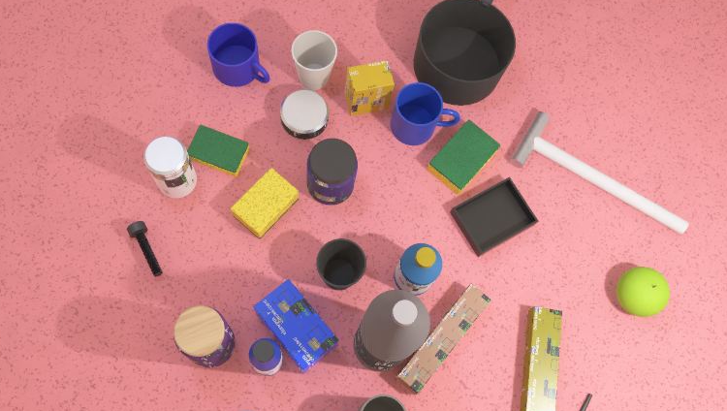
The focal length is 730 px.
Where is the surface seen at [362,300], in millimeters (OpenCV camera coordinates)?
(-2, 158, 1211)

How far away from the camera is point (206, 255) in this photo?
121.5 centimetres

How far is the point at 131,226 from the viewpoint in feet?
3.905

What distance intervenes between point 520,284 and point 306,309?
373 millimetres

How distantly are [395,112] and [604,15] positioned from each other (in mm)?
497

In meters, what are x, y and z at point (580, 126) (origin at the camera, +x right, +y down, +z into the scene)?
(0.398, -0.145, 1.343)

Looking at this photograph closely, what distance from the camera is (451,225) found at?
126.4cm

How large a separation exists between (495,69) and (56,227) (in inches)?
32.36

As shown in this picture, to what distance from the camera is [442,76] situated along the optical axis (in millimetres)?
1253

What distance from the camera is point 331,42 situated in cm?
125.4

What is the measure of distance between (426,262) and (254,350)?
283mm

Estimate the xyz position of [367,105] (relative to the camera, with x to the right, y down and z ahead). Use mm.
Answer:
(8, -176, 1285)

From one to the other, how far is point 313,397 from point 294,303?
159 mm

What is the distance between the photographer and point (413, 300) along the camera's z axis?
95.8cm

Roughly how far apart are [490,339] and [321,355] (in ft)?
0.958

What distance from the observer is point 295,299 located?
3.701 feet

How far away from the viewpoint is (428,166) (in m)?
1.273

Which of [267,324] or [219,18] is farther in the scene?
[219,18]

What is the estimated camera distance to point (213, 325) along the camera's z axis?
1.035 metres
